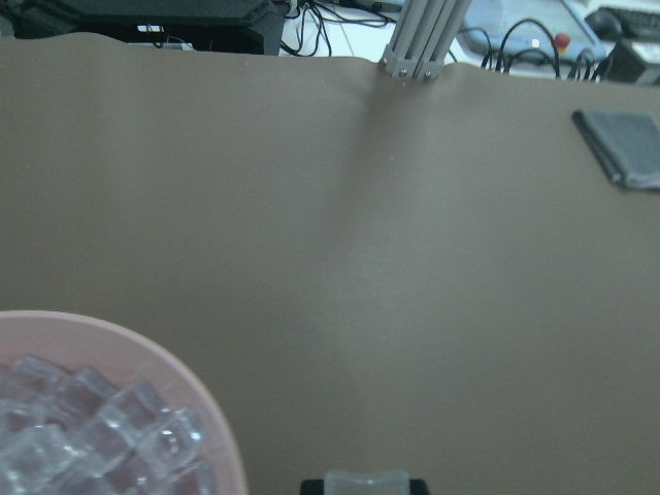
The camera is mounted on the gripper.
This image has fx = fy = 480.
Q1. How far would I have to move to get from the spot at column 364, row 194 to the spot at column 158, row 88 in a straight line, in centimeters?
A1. about 22.4 cm

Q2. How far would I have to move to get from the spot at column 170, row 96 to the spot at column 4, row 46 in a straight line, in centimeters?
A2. about 15.7 cm

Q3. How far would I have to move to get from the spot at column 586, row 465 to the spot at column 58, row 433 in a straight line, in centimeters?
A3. about 34.8 cm

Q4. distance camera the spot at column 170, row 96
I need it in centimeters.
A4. about 46.0 cm

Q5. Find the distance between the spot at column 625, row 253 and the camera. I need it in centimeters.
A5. about 49.8 cm

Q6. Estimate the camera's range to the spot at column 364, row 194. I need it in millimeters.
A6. about 451 mm

